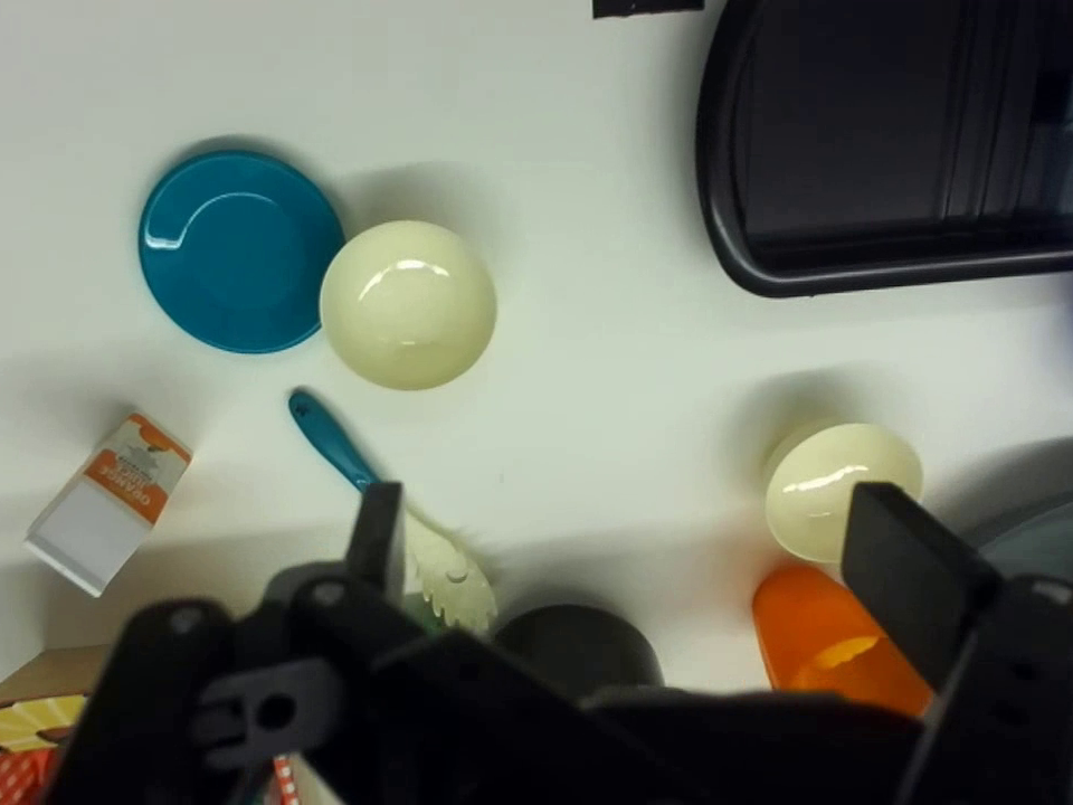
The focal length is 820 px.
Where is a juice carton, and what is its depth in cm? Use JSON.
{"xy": [112, 504], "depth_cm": 36.6}
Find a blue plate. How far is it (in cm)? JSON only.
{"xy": [241, 252], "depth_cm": 39.7}
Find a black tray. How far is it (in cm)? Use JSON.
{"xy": [839, 263], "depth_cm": 39.2}
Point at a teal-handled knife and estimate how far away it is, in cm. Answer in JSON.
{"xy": [331, 439], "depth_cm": 43.1}
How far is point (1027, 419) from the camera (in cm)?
45.3
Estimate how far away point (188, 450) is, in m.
0.44
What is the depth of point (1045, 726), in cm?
8.2
